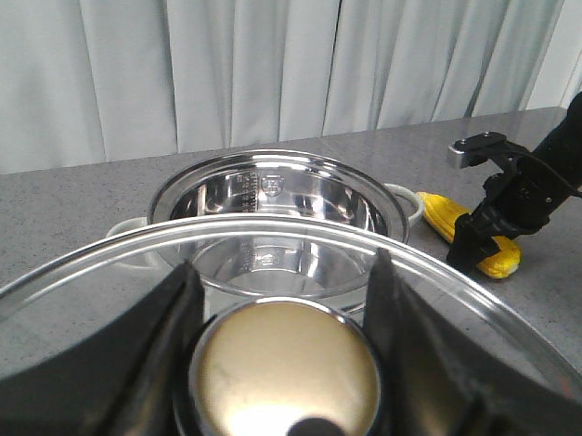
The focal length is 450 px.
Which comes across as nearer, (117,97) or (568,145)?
(568,145)

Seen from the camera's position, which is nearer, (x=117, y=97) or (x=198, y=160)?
(x=117, y=97)

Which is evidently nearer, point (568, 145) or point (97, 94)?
point (568, 145)

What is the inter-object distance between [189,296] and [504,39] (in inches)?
40.18

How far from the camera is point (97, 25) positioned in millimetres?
615

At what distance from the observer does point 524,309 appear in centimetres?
52.4

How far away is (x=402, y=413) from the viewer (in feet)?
0.29

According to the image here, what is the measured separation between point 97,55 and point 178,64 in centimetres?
11.2

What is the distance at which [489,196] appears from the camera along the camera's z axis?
0.51 m

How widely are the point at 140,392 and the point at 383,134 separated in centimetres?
88.5

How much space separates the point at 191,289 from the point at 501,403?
6.9 centimetres

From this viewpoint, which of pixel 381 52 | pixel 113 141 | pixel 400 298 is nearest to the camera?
pixel 400 298

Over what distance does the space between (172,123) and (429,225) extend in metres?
0.44

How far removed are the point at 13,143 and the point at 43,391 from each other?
72.2cm

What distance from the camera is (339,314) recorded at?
10.6 centimetres

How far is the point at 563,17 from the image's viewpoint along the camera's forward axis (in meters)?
0.96

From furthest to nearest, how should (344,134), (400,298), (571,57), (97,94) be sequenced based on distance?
(571,57)
(344,134)
(97,94)
(400,298)

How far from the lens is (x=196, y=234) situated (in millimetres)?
195

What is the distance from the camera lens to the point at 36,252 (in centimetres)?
55.1

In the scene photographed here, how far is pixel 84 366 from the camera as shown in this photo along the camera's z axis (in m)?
0.07

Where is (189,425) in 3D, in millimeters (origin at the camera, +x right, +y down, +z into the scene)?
(-19, 38, 86)

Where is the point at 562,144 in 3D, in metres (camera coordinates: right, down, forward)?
(0.254, -0.069, 0.425)

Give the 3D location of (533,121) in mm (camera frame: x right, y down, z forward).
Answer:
(544, -216, 1019)
